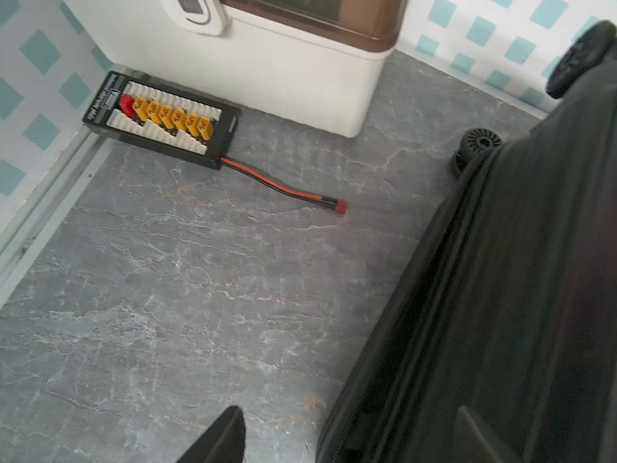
How far ahead of the fingertips is the black connector board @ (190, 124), measured along the gripper's pointing direction in cm?
Approx. 28.8 centimetres.
Looking through the gripper camera, what's the vertical distance between the gripper's aim line and the black connector board in cm?
Up 6.5 centimetres.
Relative to my fingertips, how far to the side is the black connector board in cm?
Left 16.8 centimetres.
